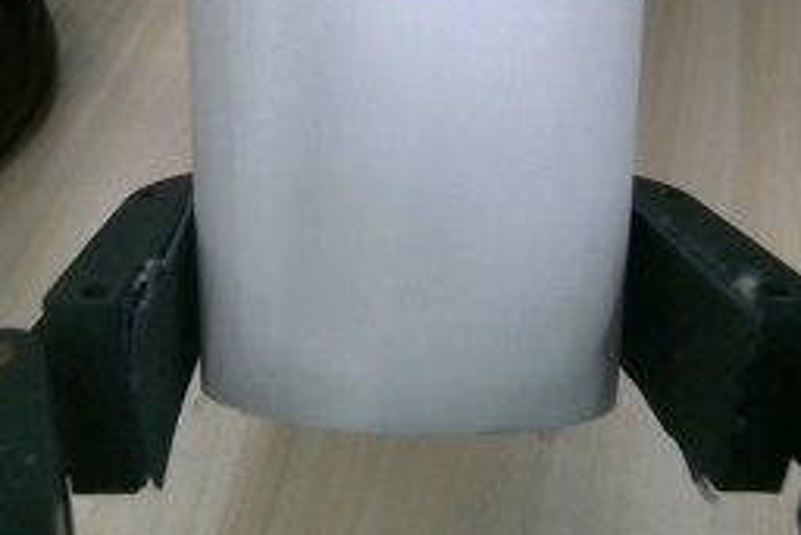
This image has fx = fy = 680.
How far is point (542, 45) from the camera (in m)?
0.07
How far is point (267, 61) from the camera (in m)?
0.07
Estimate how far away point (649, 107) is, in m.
0.21
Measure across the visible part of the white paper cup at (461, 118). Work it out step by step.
Physical span ≈ 4.9 cm
Edges: (195, 118), (636, 118)
Span in pixels = 636 − 195 = 441 px
